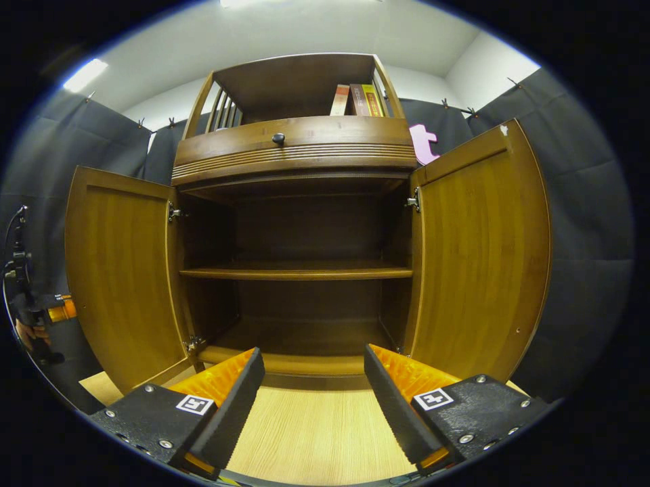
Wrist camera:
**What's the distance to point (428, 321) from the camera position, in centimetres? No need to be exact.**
34 centimetres

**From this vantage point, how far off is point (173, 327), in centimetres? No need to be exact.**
38 centimetres

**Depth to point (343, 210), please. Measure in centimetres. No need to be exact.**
78 centimetres

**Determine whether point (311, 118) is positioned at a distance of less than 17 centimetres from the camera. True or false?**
False

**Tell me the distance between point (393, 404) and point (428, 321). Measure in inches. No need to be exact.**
13 inches

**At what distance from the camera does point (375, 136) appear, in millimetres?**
406 millimetres

